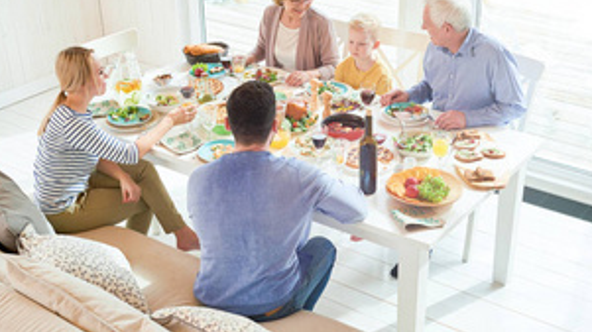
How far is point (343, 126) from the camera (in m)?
3.20
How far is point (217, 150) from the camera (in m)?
3.12
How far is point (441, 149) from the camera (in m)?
3.06
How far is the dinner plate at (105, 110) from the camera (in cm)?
349.6
